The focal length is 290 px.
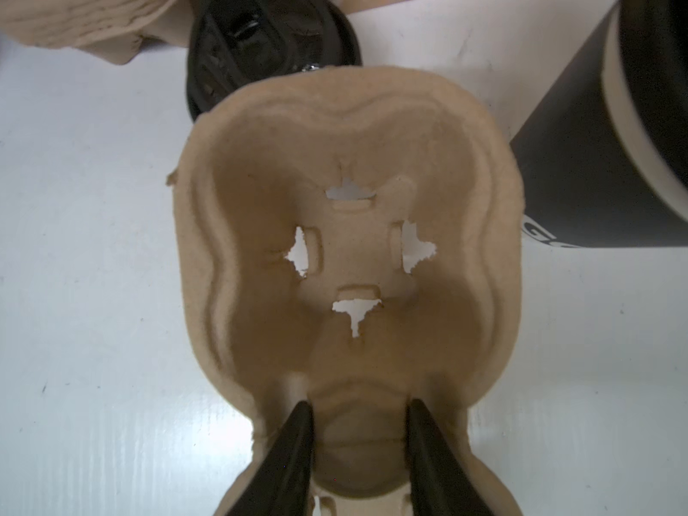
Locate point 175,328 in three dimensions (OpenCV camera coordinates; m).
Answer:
(-0.098, 0.038, 0.173)

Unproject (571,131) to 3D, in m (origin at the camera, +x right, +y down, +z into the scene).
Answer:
(0.070, -0.037, 0.087)

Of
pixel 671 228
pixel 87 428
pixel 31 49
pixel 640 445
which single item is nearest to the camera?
pixel 671 228

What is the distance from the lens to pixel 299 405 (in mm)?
82

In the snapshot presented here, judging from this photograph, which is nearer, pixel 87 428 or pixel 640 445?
pixel 640 445

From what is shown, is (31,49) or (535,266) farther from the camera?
(31,49)

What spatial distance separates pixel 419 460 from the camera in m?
0.071

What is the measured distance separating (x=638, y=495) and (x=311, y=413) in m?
0.192

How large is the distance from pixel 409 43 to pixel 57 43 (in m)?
0.179

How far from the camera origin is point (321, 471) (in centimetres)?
8.1

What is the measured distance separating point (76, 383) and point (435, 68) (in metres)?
0.275

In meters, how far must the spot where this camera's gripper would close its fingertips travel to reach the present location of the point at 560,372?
0.130

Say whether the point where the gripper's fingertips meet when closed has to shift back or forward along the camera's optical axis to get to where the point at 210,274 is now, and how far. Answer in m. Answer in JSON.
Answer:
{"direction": "back", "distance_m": 0.018}

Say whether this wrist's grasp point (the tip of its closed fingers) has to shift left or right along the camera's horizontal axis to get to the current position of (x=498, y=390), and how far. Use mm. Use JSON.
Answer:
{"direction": "right", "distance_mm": 81}

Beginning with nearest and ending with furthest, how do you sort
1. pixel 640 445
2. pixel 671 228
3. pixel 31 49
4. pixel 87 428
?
pixel 671 228
pixel 640 445
pixel 87 428
pixel 31 49

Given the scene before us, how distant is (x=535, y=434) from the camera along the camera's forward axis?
15.4 cm

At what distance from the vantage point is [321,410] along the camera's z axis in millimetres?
81

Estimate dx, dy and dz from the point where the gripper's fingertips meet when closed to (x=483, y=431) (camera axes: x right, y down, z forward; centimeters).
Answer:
(7.2, 3.8, 6.0)

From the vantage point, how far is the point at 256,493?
63 millimetres

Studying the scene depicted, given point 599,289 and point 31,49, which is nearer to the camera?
point 599,289

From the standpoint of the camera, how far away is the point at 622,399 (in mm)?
152

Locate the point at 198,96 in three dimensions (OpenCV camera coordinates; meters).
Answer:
(-0.068, -0.071, 0.136)

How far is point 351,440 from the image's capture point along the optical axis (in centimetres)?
8.1

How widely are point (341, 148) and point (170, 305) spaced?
14.4 cm

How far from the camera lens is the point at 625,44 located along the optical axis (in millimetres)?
62

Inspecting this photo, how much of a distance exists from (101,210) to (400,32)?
21.1 cm

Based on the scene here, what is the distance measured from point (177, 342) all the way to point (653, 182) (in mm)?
210
